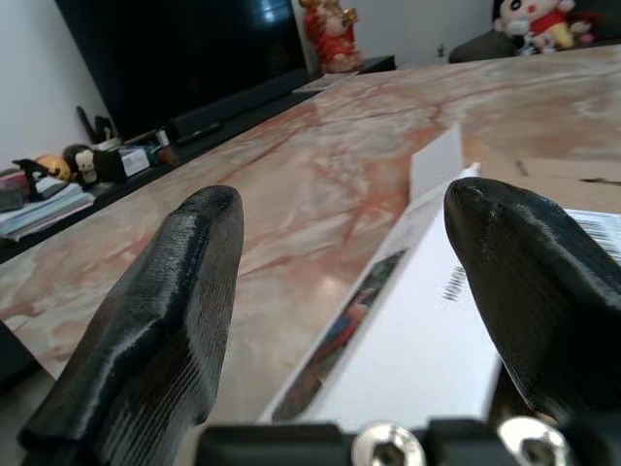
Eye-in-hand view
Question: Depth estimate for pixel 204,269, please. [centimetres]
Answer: It's 6.5 centimetres away.

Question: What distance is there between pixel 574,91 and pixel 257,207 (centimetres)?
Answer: Estimated: 43.7 centimetres.

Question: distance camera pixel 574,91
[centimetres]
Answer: About 50.7 centimetres from the camera.

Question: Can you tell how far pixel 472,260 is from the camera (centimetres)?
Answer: Maybe 8.5 centimetres.

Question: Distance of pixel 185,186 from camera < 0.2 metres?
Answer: No.

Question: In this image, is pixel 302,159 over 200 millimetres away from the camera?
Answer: Yes.

